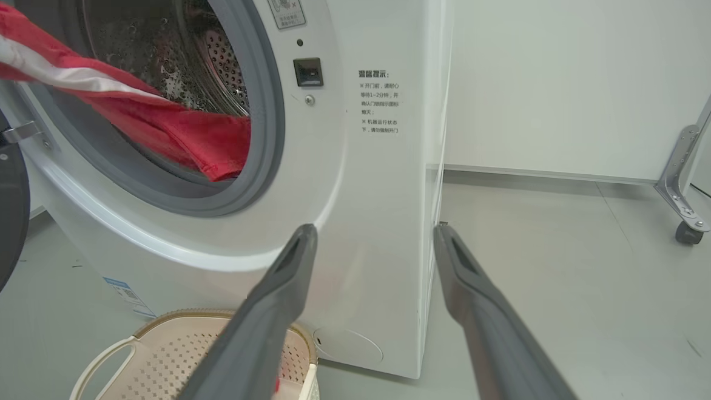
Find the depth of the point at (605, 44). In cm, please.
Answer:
64
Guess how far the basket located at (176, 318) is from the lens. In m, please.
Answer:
0.45
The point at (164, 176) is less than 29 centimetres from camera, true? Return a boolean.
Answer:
False
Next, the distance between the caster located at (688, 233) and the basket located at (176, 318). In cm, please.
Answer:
107
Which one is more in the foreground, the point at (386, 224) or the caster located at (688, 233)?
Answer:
point at (386, 224)
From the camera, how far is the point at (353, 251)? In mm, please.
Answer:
320
